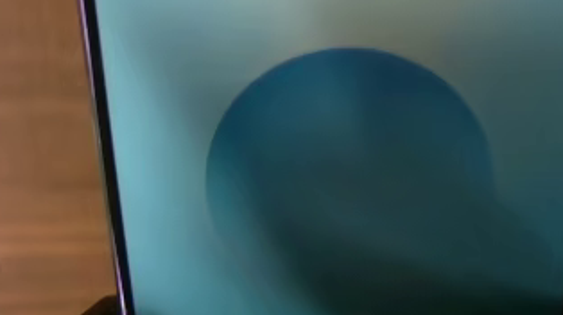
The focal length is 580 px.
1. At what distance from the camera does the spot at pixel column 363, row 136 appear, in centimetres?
Somewhere near 8.2 centimetres.
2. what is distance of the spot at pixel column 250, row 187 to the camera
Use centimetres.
8.6 centimetres, roughly.
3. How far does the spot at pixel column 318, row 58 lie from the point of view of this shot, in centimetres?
About 7.9 centimetres.
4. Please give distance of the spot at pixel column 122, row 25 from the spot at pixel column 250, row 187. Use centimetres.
About 2.8 centimetres apart.
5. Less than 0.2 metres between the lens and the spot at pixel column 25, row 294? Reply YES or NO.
NO.
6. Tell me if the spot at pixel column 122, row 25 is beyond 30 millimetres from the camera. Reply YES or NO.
YES.
